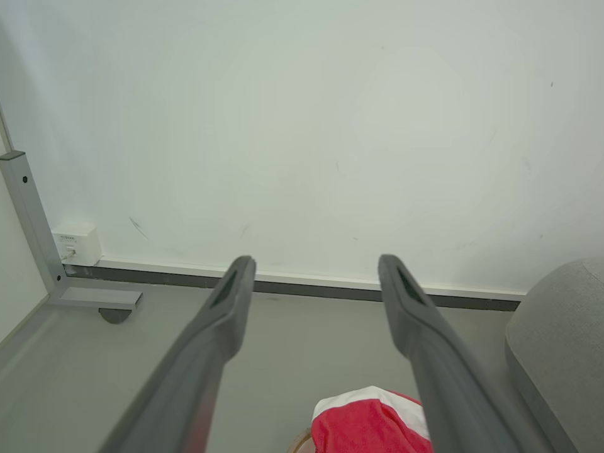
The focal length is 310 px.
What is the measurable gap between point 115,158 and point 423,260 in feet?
2.594

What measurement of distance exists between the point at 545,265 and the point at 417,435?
68.9 cm

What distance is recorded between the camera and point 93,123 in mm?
655

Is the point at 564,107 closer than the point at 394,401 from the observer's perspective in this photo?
No

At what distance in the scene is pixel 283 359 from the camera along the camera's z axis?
0.673 metres

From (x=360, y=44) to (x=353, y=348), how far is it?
65.2 centimetres

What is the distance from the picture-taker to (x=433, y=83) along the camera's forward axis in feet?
2.021

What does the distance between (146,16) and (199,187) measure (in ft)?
1.093

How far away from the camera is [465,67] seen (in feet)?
1.971

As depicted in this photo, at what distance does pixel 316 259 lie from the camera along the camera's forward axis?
0.813 m

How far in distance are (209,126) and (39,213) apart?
0.374 metres

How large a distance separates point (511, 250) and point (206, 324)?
3.060 feet

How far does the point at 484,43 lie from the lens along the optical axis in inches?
22.90

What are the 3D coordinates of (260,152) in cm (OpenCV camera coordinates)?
(-9.0, -16.2, 68.3)

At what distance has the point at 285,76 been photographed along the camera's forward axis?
61.3 centimetres

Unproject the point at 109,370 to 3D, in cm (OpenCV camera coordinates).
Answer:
(-38.8, 28.9, 60.1)

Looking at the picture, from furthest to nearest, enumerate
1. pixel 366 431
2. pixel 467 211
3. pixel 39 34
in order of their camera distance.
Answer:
pixel 467 211 > pixel 39 34 > pixel 366 431

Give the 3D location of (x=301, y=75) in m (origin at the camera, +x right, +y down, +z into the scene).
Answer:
(0.000, -0.296, 0.613)

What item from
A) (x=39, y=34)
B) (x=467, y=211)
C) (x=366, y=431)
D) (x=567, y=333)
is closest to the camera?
(x=366, y=431)

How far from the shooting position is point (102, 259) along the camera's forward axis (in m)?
0.798

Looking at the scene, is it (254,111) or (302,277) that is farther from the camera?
(302,277)

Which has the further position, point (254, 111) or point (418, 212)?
point (418, 212)

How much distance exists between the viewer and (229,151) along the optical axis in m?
0.682
